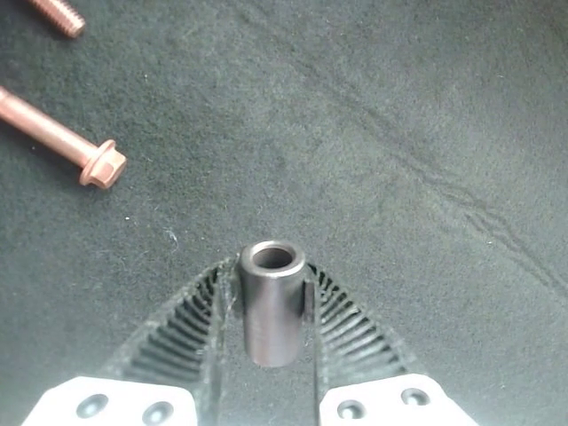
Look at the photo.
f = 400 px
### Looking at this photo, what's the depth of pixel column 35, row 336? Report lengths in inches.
6.3 in.

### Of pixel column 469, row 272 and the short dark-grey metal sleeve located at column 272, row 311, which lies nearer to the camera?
The short dark-grey metal sleeve located at column 272, row 311.

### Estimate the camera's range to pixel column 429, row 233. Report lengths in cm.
24.0 cm.

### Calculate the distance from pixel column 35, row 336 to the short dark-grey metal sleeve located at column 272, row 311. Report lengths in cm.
10.6 cm.

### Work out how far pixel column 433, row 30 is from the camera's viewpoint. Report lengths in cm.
24.2 cm.

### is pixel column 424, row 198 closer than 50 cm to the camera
Yes.

